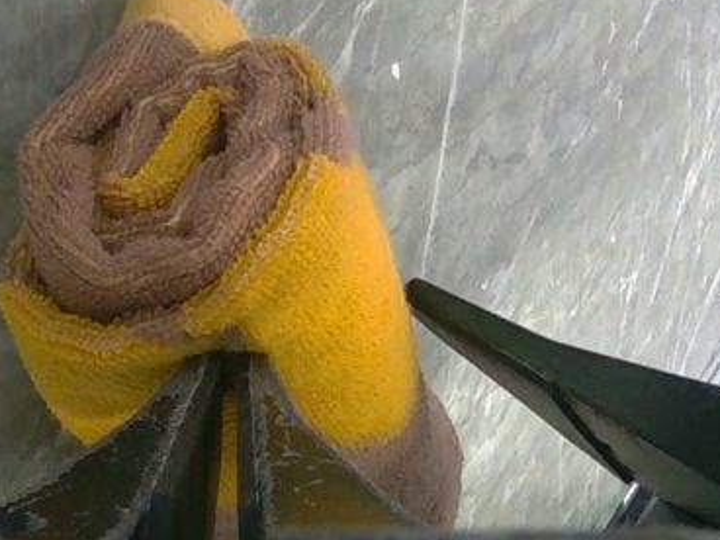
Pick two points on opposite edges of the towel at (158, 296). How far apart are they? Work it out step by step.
Real size ≈ 6.3 cm
Endpoints: (15, 345), (384, 221)
Size in the image = sqrt((384 - 15)^2 + (345 - 221)^2) = 389 px
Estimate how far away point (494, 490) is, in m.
0.371
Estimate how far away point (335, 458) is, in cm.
9.5
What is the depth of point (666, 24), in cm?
40.4
